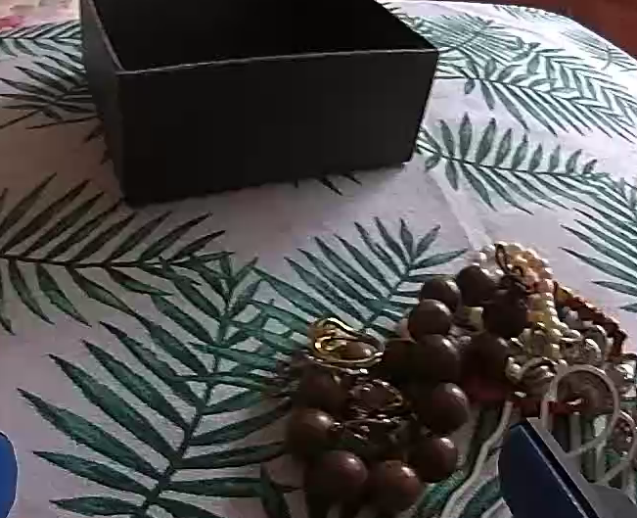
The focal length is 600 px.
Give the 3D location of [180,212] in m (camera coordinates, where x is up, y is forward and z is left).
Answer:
(0.017, 0.219, 0.051)

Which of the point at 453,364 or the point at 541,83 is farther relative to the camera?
the point at 541,83

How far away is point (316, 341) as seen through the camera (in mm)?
173

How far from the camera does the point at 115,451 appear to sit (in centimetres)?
14.6

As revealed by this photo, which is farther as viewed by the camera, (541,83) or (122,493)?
(541,83)

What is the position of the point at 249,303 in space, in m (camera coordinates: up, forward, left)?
(-0.014, 0.193, 0.022)

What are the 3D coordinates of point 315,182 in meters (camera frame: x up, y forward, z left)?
(0.031, 0.245, 0.001)

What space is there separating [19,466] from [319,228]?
135mm

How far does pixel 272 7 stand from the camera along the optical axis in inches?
12.00

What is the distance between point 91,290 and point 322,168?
0.11 m

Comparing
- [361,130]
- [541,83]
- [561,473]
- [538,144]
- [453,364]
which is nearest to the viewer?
[561,473]

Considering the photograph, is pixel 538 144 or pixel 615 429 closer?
pixel 615 429

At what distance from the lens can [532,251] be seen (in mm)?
232

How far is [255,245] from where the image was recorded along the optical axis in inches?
8.36

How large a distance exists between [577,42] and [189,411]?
450 millimetres

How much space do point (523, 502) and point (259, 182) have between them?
0.17 m

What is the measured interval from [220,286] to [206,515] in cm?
7.9

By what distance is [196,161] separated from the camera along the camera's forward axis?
0.701 feet

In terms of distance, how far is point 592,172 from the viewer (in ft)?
0.96

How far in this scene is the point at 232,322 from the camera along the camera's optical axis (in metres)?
0.18

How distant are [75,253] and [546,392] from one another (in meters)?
0.16

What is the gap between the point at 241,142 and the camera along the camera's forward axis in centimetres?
21.6

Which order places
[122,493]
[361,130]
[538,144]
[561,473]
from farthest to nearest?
[538,144]
[361,130]
[122,493]
[561,473]
